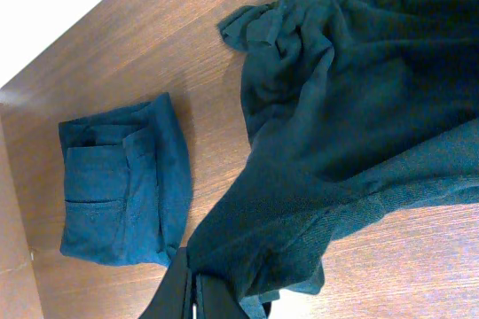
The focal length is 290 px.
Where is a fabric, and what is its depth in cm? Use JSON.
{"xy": [129, 193], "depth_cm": 44.8}
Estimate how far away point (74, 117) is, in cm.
58.5
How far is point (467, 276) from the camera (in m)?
0.30
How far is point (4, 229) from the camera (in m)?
0.64
